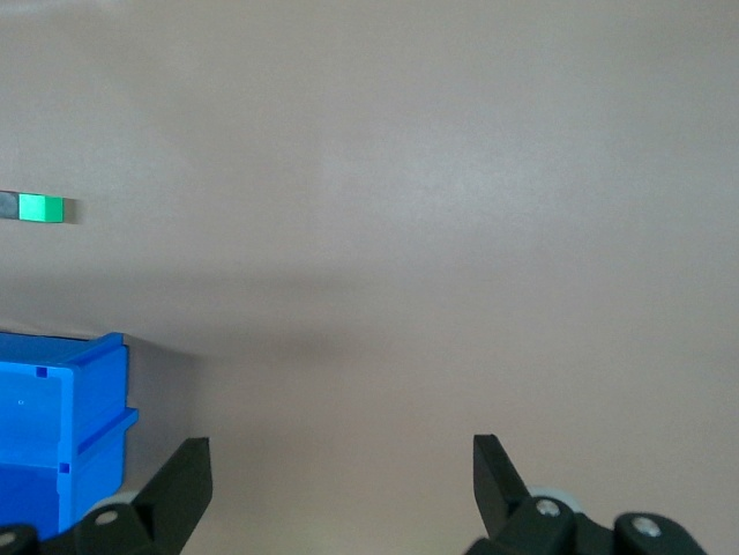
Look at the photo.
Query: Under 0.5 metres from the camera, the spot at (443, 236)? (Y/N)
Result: N
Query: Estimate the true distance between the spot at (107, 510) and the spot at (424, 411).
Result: Just about 0.593 metres.
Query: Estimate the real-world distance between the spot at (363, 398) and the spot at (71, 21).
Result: About 0.666 metres.
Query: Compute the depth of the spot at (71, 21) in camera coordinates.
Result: Around 0.607 metres.
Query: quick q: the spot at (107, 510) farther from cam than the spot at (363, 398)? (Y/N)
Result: N
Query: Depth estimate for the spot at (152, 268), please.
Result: About 0.649 metres from the camera.
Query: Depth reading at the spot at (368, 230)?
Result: Close to 0.631 metres.
